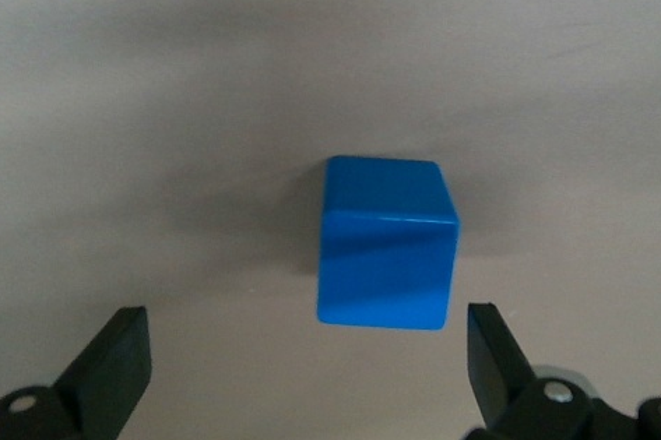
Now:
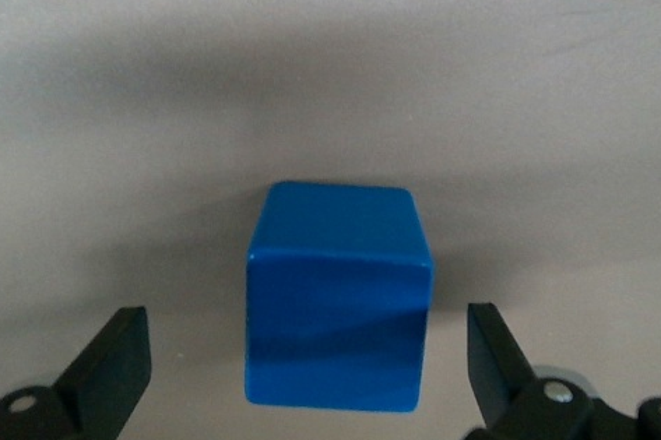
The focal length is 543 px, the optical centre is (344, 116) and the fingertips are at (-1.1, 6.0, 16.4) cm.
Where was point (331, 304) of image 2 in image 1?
[383, 251]
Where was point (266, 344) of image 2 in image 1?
[333, 280]
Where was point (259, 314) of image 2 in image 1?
[329, 258]
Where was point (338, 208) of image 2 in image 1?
[383, 178]
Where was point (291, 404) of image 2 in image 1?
[351, 322]
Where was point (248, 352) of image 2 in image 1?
[318, 285]
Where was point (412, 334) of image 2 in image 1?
[443, 275]
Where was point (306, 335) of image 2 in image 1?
[364, 273]
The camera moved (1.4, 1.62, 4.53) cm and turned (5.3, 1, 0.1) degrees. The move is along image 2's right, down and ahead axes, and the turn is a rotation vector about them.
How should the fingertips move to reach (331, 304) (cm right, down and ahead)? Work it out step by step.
In image 1: (383, 251)
Lens distortion: small
Without the rotation = (383, 251) rotated by (-5.3, -1, -0.1) degrees = (375, 306)
Shift in x = 375 - 331 = 44 px
Pixels from centre = 375 - 344 = 31 px
Depth = (focal length · move right - pixels from centre · move ahead) / shift = (543 · 1.4 - 31 · 4.53) / 44 = (760.2 - 140.43) / 44 = 619.77 / 44 = 14.1 cm
Right of the camera = (x - centre x) · depth / focal length = (331 - 344) · 14.1 / 543 = -0.3 cm
Down from the camera = (y - centre y) · depth / focal length = (304 - 116) · 14.1 / 543 = 4.9 cm
Offset = (right, down, depth) - fingertips = (-0.3, 4.9, 14.1) - (-1.1, 6.0, 16.4) = (0.8, -1.1, -2.3) cm
Would the fingertips close on that exact spot? maybe
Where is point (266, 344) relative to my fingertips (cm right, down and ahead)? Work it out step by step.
In image 1: (333, 280)
Lens distortion: small
Without the rotation = (333, 280) rotated by (-5.3, -1, -0.1) degrees = (323, 337)
Shift in x = 323 - 266 = 57 px
Pixels from centre = 323 - 344 = -21 px
Depth = (focal length · move right - pixels from centre · move ahead) / shift = (543 · 1.4 - (-21) · 4.53) / 57 = (760.2 - (-95.13)) / 57 = 855.33 / 57 = 15.0 cm
Right of the camera = (x - centre x) · depth / focal length = (266 - 344) · 15.0 / 543 = -2.2 cm
Down from the camera = (y - centre y) · depth / focal length = (344 - 116) · 15.0 / 543 = 6.3 cm
Offset = (right, down, depth) - fingertips = (-2.2, 6.3, 15.0) - (-1.1, 6.0, 16.4) = (-1.1, 0.3, -1.4) cm
Would the fingertips close on that exact spot? yes
